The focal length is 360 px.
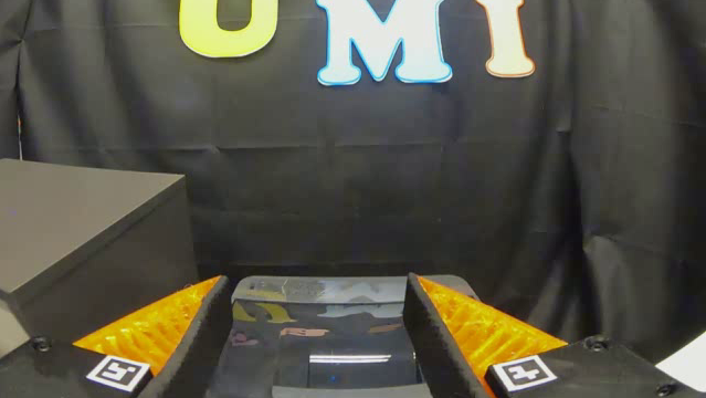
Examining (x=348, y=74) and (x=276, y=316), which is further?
(x=348, y=74)

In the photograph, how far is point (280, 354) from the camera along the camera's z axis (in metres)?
0.46

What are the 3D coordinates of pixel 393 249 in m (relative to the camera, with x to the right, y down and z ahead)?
(0.117, 0.166, 1.022)

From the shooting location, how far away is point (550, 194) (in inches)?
38.87

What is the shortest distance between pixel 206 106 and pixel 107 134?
0.987 ft

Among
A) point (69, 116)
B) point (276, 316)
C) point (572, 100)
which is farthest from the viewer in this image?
point (572, 100)

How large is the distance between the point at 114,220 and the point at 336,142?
0.70 metres

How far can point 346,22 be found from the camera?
0.82 m

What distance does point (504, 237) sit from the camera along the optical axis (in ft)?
3.43

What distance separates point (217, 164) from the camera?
0.92 metres

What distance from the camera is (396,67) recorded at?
2.837 ft

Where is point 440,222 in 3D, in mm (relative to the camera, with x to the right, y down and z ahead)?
(246, 82, 1006)

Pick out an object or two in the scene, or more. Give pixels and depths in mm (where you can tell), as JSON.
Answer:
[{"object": "dark box-shaped cabinet", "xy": [35, 243], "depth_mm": 197}, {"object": "grey top-loading washing machine", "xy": [317, 393]}]

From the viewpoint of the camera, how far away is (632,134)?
70.3cm

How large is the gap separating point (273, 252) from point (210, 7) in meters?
0.80

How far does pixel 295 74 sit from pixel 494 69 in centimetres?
54.4

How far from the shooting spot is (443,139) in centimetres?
93.1

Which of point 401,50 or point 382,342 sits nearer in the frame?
point 382,342
